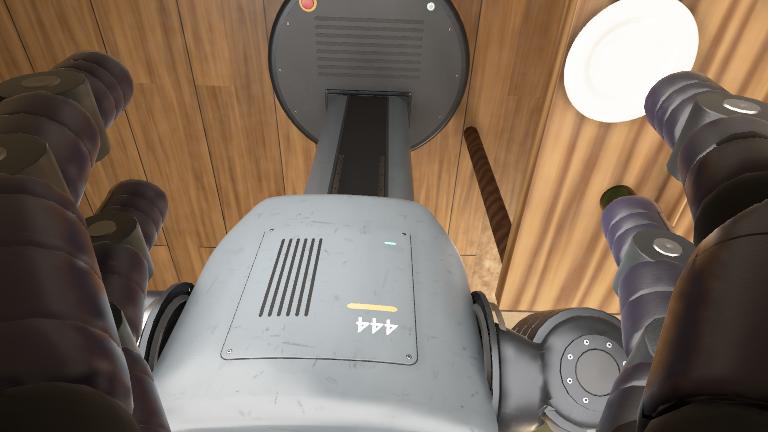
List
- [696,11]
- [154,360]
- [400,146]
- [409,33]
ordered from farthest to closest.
[409,33]
[400,146]
[696,11]
[154,360]

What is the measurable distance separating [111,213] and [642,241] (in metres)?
0.164

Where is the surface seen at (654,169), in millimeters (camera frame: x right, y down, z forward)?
(500, -86, 841)

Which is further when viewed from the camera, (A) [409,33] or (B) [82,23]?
(B) [82,23]

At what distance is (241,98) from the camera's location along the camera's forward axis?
165.6cm

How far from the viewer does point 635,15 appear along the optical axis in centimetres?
67.5

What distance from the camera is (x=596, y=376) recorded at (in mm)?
383

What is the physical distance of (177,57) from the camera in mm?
1573

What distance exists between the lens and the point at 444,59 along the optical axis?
1310 mm

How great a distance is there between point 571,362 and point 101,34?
1.755 m

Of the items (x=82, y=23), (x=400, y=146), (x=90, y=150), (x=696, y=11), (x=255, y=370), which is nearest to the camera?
(x=90, y=150)

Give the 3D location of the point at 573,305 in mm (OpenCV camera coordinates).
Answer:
(438, 207, 1052)

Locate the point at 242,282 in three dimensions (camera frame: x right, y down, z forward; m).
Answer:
(-0.137, 0.064, 0.440)

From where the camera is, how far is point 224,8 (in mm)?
1479

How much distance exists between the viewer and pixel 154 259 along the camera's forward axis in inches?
83.27

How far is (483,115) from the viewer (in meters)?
1.684

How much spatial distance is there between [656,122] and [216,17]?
1626mm

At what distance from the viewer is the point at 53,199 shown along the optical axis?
0.075 metres

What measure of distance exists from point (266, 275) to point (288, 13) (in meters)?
1.017

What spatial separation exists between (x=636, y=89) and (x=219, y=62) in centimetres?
133.1

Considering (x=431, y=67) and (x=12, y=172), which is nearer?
(x=12, y=172)

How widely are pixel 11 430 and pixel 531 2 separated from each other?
1662 mm

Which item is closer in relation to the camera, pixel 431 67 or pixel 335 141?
pixel 335 141
